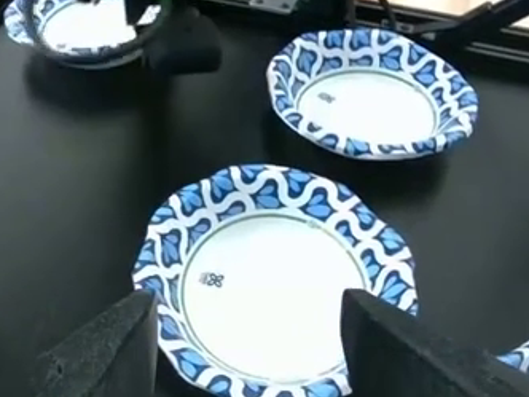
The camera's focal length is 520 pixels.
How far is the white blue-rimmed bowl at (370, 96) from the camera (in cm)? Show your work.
Actual span ≈ 18.7 cm
Edge pixels: (271, 94), (475, 94)
Apparent span = 475 - 271 = 204 px
Distance from the camera = focal length × actual span / apparent span = 520 × 18.7 / 204 = 47.7 cm
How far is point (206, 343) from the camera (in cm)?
34.2
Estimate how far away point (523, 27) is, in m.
0.564
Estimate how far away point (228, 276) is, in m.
0.379
